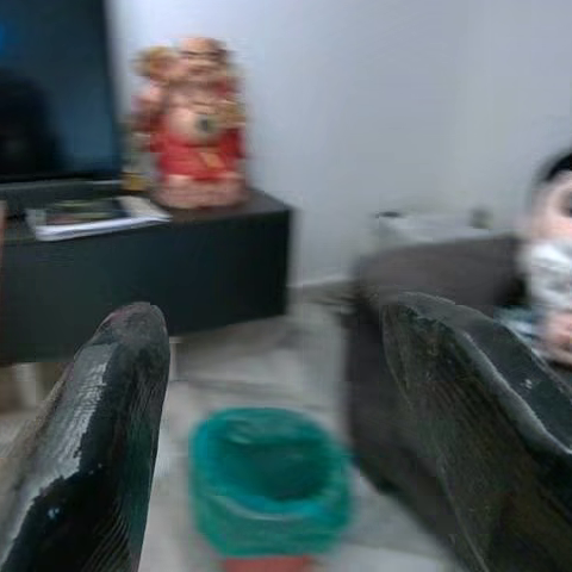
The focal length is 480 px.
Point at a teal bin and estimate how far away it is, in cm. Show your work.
Position in the image: (268, 476)
Opposite edges: (188, 489), (352, 489)
Apparent size = 352 - 188 = 164 px
True size ≈ 30.2 cm
Distance = focal length * true size / apparent size = 480 * 30.2 / 164 = 88.4 cm
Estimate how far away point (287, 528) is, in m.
0.827
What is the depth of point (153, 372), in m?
0.083
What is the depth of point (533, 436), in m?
0.058
